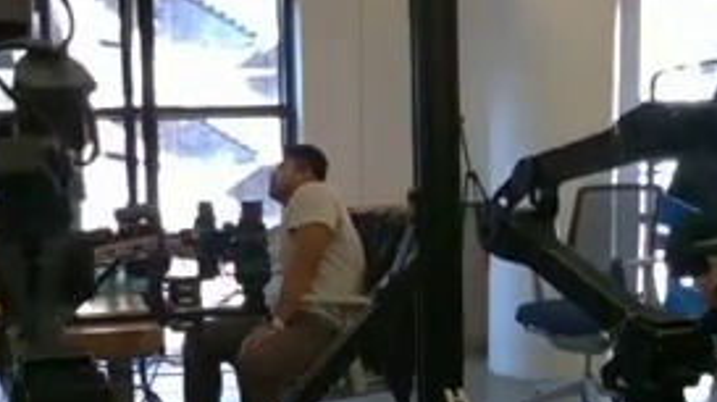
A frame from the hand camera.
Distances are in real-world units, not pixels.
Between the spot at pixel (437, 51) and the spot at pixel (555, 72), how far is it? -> around 395cm
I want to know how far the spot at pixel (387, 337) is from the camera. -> around 83cm
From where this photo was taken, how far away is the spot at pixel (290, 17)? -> around 434cm
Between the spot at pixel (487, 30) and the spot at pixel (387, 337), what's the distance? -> around 405cm
